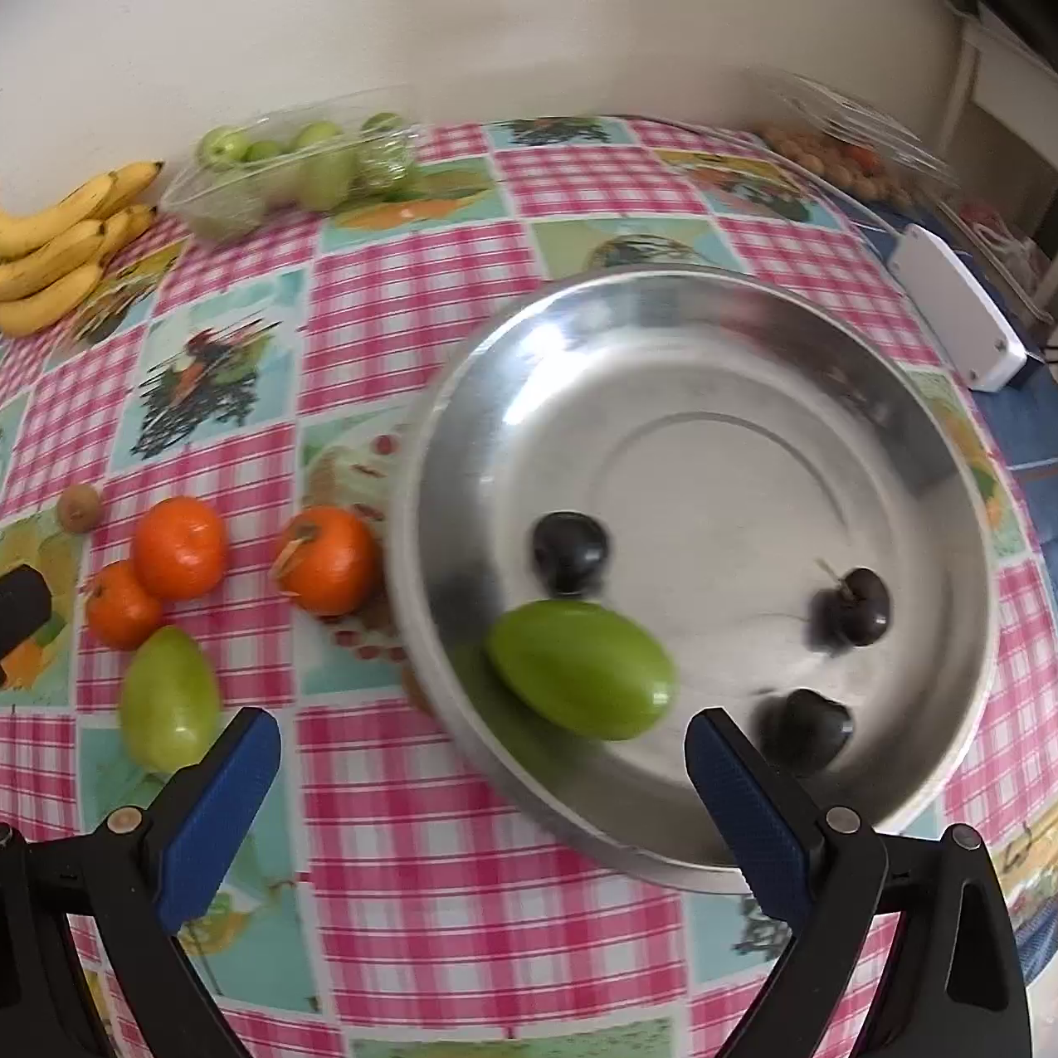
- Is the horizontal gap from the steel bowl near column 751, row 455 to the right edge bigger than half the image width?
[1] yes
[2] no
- [2]
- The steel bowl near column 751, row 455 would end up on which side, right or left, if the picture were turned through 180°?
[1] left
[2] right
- [1]
